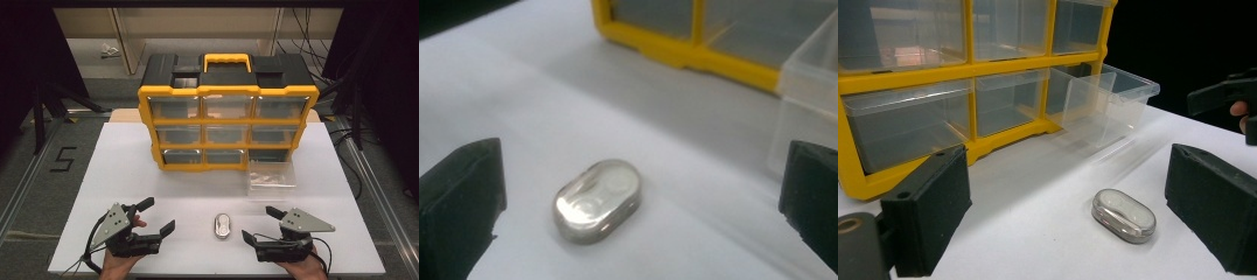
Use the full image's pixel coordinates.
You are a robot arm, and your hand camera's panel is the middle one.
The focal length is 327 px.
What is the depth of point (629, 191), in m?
0.21
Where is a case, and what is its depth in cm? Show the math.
Location: (597, 200)
Edge pixels: (559, 229), (638, 172)
Apparent size = √((638 − 559)² + (229 − 172)²) = 97 px
Physical size ≈ 6.3 cm
Distance from the camera = focal length × physical size / apparent size = 327 × 6.3 / 97 = 21.2 cm
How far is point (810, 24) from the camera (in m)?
0.24
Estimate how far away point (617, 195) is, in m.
0.21
